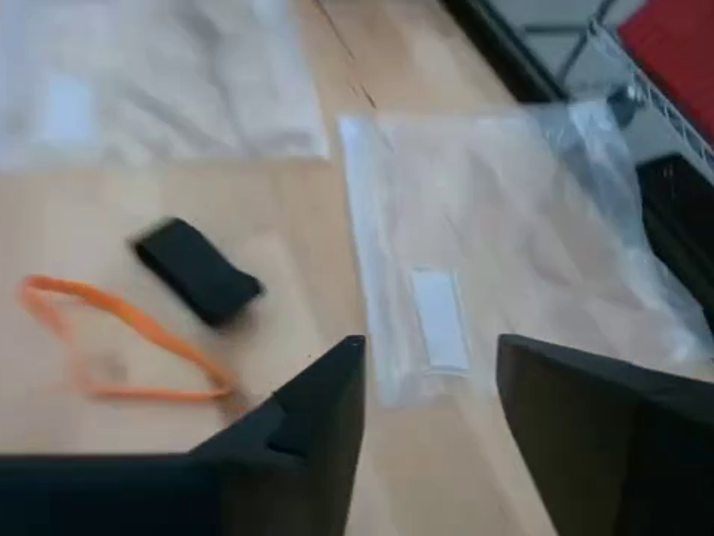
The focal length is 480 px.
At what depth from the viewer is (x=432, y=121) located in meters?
0.285

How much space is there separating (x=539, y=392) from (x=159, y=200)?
7.28 inches

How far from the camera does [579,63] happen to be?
131.4cm

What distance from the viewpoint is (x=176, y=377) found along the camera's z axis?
0.579 feet

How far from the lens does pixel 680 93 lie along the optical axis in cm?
100.7

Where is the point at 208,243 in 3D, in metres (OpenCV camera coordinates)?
(-0.058, -0.010, 0.194)

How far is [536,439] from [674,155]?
2.099 ft

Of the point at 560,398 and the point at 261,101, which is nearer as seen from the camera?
the point at 560,398

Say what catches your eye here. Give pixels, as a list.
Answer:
- orange band (115, 343)
- clear bag (503, 224)

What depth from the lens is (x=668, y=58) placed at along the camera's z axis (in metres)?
1.026

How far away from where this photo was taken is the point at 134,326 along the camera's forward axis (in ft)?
0.602

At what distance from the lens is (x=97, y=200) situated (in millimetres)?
210

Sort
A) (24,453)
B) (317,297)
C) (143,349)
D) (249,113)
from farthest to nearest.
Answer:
1. (249,113)
2. (317,297)
3. (143,349)
4. (24,453)

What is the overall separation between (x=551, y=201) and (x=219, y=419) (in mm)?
207

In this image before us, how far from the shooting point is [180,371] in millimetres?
178

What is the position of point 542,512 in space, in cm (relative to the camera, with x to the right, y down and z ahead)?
(6.9, 9.1, 17.5)

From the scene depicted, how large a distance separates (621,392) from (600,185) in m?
0.218

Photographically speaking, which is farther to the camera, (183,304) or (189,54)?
(189,54)
